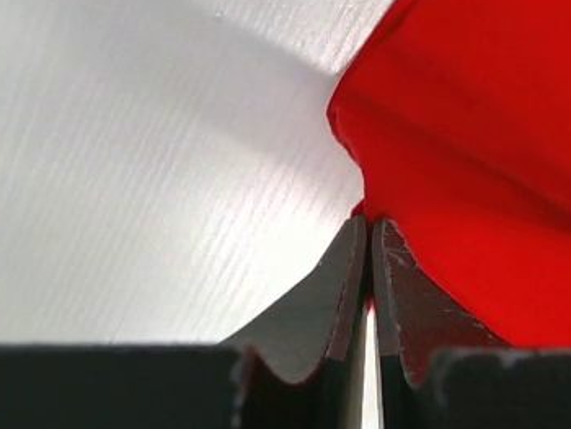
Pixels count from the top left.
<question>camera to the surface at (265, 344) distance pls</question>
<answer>Close to 8.0 centimeters.</answer>
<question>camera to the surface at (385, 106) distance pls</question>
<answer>Close to 24.1 centimeters.</answer>
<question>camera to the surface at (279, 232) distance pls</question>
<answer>Close to 25.9 centimeters.</answer>
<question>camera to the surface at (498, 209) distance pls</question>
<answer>Close to 26.7 centimeters.</answer>
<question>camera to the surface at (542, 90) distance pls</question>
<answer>Close to 24.3 centimeters.</answer>
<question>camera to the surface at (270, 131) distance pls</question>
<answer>Close to 24.2 centimeters.</answer>
